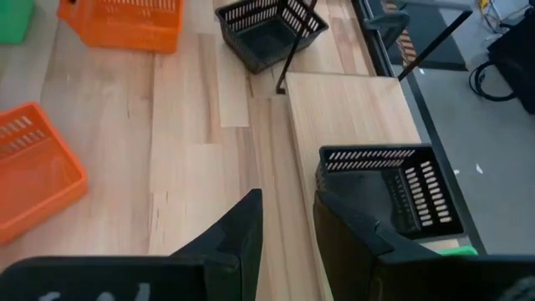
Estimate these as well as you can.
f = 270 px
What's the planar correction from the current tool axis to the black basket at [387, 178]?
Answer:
right by 15 cm and down by 11 cm
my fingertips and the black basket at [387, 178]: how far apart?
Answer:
30 cm
